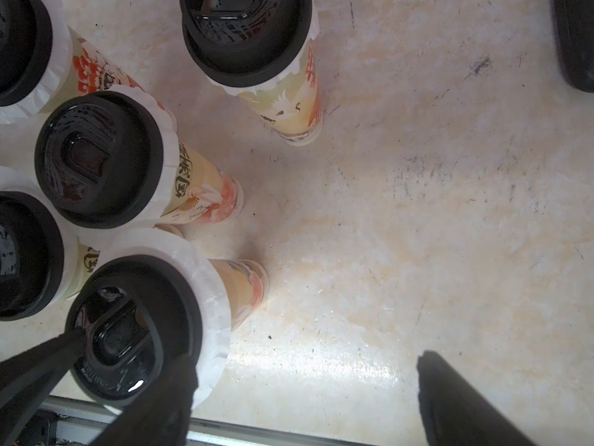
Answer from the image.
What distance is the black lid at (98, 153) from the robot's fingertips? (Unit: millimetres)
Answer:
The gap is 183 mm.
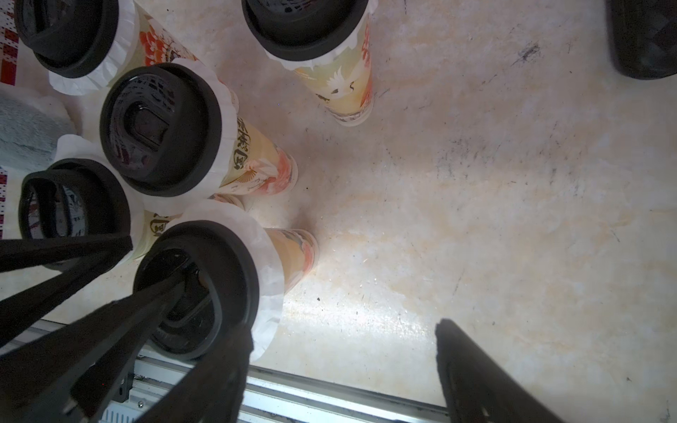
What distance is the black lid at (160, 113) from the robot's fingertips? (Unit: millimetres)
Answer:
The gap is 174 mm.
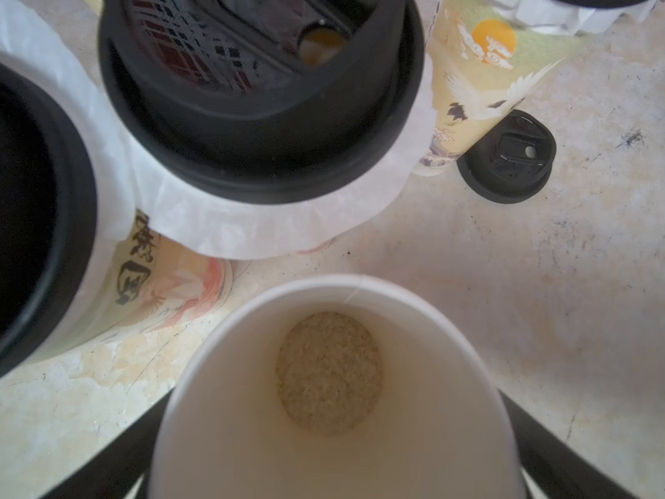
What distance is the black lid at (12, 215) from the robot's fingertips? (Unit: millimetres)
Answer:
The gap is 98 mm.
